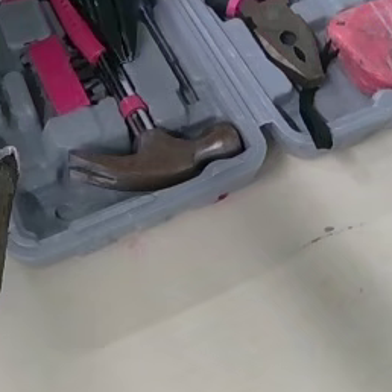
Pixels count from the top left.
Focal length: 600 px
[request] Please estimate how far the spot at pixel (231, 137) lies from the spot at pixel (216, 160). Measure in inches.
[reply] 0.5 in
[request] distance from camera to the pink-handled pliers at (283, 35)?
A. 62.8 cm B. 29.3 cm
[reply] B
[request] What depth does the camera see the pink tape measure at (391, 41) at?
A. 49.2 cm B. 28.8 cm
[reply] B
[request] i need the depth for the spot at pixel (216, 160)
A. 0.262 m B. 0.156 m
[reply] A
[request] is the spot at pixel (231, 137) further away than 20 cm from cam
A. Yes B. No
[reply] A
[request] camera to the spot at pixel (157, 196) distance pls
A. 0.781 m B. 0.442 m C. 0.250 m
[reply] C
